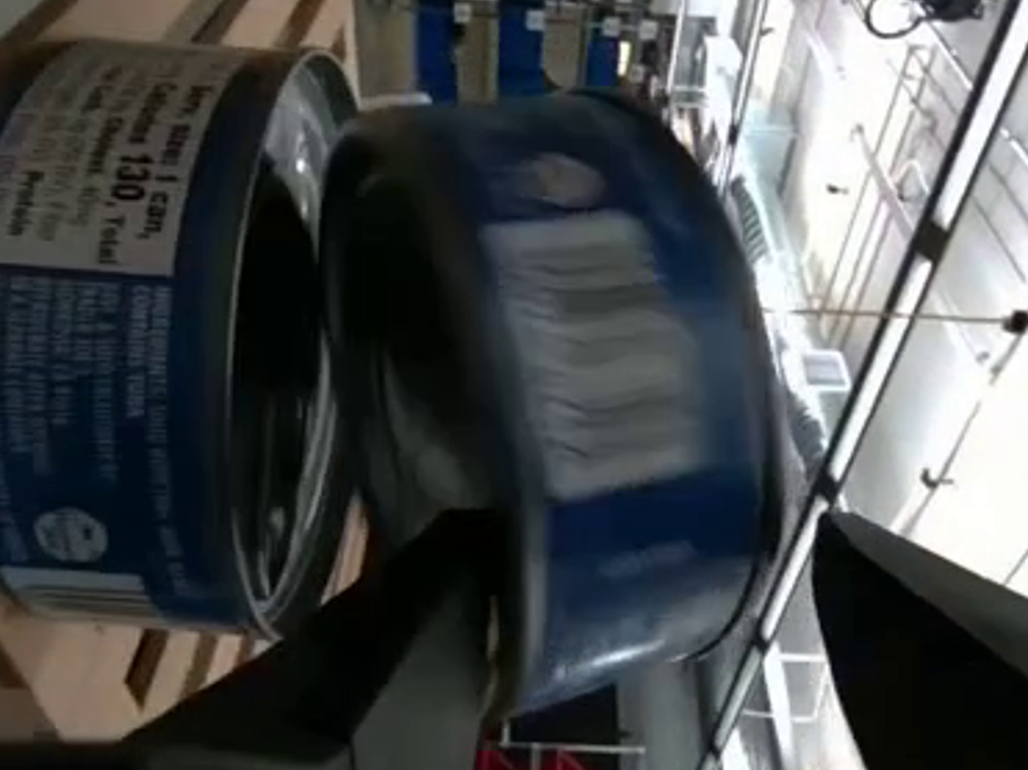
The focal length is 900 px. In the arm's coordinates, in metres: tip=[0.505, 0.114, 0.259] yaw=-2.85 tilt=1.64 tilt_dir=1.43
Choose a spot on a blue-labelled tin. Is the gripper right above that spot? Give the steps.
Blue-labelled tin: at (594, 386)
Going straight down, the gripper lands at: (222, 505)
Error right in the picture ≈ 0.019 m
Error up in the picture ≈ -0.008 m, after correcting for the viewing angle (in raw pixels, the point is above the landing spot)
Picture right, in the arm's axes = (cos(yaw), sin(yaw)) = (cos(-2.85), sin(-2.85)) = (-0.958, -0.287)
Picture up, in the arm's axes = (-sin(yaw), cos(yaw)) = (0.287, -0.958)
Move = error right · picture right + error up · picture up = 0.019 · (-0.958, -0.287) + (-0.008) · (0.287, -0.958) = (-0.020, 0.002) m
New position = tip + move = (0.505, 0.114) + (-0.020, 0.002) = (0.485, 0.116) m
Length of the move = √((-0.020)² + 0.002²) = 0.02010 m
Lined up (within 0.02 m)? 0.02010 ≥ 0.02, so no
